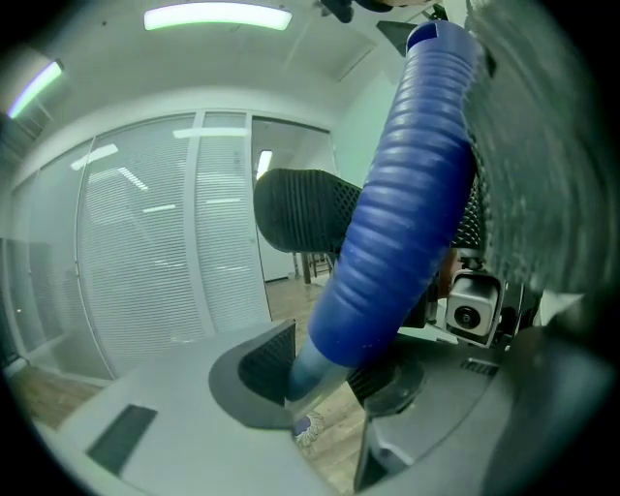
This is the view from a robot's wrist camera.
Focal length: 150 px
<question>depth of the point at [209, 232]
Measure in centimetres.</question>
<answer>I'd say 95.6cm.</answer>
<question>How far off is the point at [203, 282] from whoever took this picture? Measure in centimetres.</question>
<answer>92.1cm.</answer>
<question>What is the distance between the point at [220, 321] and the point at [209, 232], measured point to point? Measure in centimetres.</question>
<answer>~68.9cm</answer>
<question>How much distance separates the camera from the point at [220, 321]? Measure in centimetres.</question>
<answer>I'd estimate 95.2cm.</answer>
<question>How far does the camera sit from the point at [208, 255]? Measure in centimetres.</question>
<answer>94.9cm or so.</answer>
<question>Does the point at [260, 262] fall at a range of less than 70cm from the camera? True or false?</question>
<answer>false</answer>
